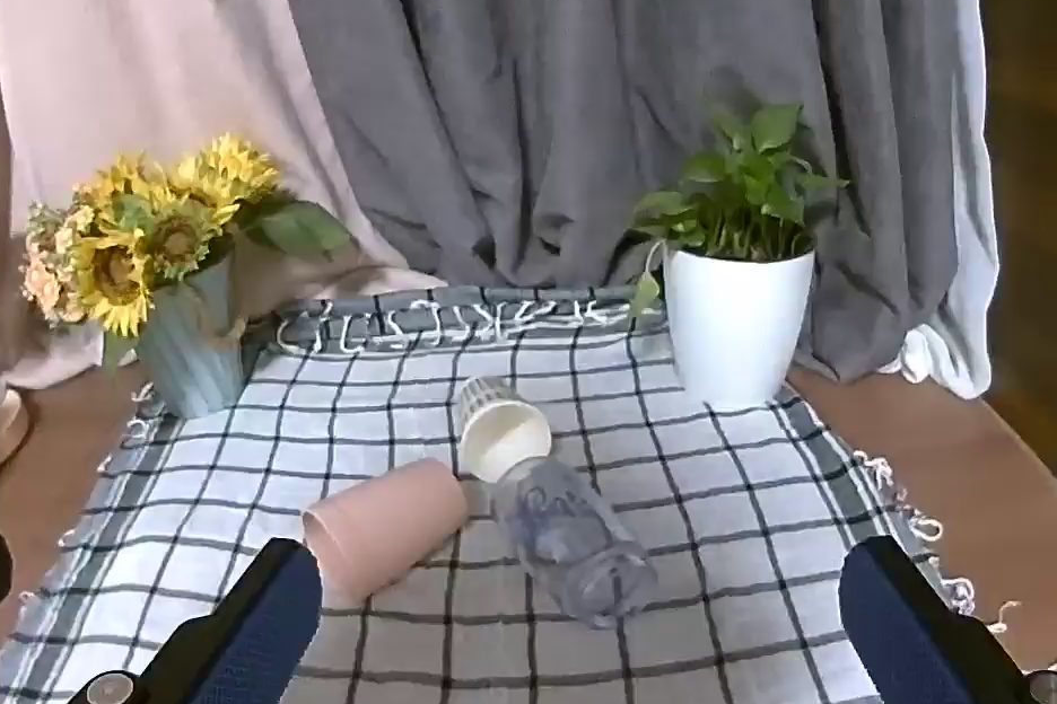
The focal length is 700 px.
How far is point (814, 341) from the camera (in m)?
0.696
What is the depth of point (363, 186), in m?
0.756
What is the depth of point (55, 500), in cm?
52.4
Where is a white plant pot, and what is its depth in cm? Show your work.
Pixel: (735, 317)
Edges: (671, 330), (800, 330)
Size in pixels = 800 - 671 = 129 px
Actual size ≈ 11.8 cm
Distance from the camera = focal length · actual size / size in pixels = 700 · 11.8 / 129 = 64.0 cm
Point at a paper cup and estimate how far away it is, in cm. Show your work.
Pixel: (503, 430)
Edges: (458, 444), (531, 406)
Size in pixels = √((531 - 458)² + (444 - 406)²) = 82 px
Actual size ≈ 6.5 cm
Distance from the camera = focal length · actual size / size in pixels = 700 · 6.5 / 82 = 55.5 cm
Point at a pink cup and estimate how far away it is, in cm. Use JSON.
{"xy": [372, 531], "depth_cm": 42.9}
